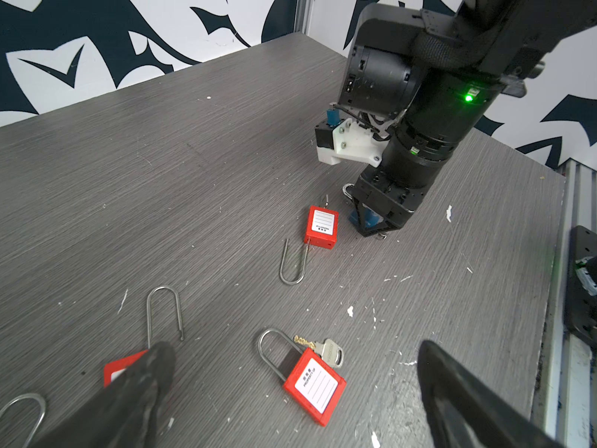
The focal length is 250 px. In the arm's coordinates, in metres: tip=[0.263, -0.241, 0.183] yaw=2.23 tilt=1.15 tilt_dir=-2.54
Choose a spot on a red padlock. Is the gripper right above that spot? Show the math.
Red padlock: pixel (313, 385)
Going straight down, the gripper lands at: (266, 400)
Error right in the picture: about 0.040 m
Error up in the picture: about 0.009 m
Picture right, in the arm's axes = (cos(yaw), sin(yaw)) = (cos(2.23), sin(2.23)) = (-0.612, 0.790)
Picture up, in the arm's axes = (-sin(yaw), cos(yaw)) = (-0.790, -0.612)
Move = error right * picture right + error up * picture up = 0.040 * (-0.612, 0.790) + 0.009 * (-0.790, -0.612) = (-0.032, 0.026) m
New position = tip + move = (0.263, -0.241) + (-0.032, 0.026) = (0.231, -0.215) m
Distance to move = sqrt((-0.032)^2 + 0.026^2) = 0.041 m
Lined up (within 0.02 m)? 0.041 >= 0.02, so no
